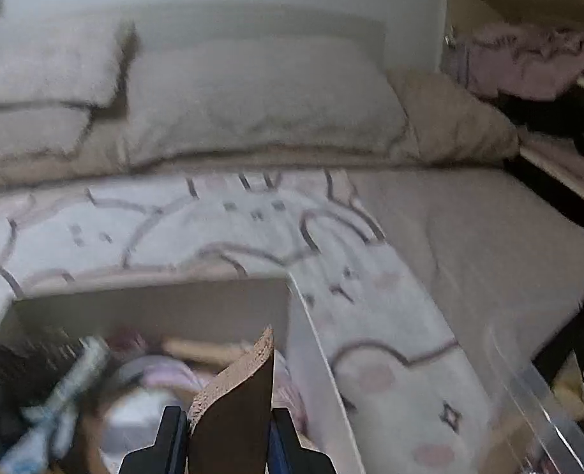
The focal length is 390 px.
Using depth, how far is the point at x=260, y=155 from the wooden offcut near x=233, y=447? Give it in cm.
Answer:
Around 79.5 cm
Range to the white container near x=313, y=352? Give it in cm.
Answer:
Around 28.1 cm
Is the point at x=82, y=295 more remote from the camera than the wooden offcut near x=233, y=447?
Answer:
Yes
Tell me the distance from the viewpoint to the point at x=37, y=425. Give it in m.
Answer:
Around 0.214 m
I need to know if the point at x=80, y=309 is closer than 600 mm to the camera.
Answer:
Yes
